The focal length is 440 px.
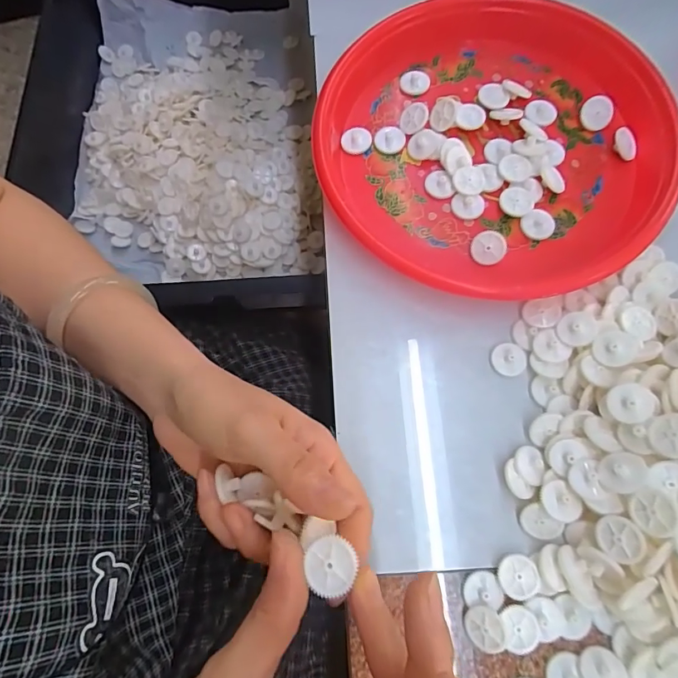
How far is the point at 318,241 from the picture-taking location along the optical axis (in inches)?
19.87

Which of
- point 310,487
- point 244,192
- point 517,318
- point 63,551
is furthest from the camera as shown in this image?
point 244,192

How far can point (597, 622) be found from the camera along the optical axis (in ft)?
0.760

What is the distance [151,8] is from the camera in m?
0.617

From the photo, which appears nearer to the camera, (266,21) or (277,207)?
(277,207)

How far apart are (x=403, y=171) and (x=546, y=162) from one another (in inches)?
3.87

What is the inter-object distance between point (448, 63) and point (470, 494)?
0.315m

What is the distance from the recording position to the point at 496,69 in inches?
13.25

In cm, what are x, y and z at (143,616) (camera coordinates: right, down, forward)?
(-11.9, 16.9, 26.6)

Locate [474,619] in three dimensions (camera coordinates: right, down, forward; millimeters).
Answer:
(72, 148, 231)

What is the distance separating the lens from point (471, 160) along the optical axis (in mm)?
302

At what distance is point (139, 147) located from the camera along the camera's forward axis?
547 mm

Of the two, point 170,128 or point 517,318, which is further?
point 170,128

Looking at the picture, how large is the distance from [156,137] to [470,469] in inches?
20.82

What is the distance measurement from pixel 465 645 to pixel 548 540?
0.236 ft

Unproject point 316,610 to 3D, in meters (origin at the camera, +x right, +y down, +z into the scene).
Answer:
(-0.016, 0.198, 0.319)

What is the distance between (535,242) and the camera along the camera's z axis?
29.1 centimetres

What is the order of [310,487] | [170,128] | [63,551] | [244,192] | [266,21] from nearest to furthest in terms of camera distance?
1. [310,487]
2. [63,551]
3. [244,192]
4. [170,128]
5. [266,21]

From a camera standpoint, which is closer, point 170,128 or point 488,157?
point 488,157

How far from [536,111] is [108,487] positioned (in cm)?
36.9

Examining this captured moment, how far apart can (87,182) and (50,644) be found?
0.545 metres

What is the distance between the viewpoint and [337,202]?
11.21 inches

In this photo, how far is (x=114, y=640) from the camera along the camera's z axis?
0.249 m
